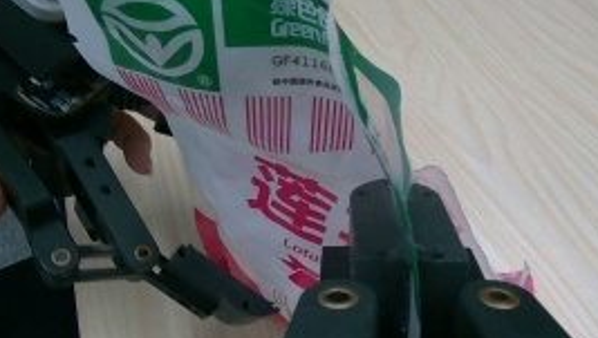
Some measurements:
From this vantage point, how far off is the spot at (164, 177)?
(A) 53.6cm (B) 29.7cm (C) 96.9cm (D) 174.9cm

(B) 29.7cm

I want the depth gap: how far behind the spot at (357, 263) is the spot at (178, 171)?
(A) 13.7cm (B) 21.8cm

(B) 21.8cm

The spot at (576, 216) closer than the spot at (211, 142)?
(A) No (B) Yes

(A) No

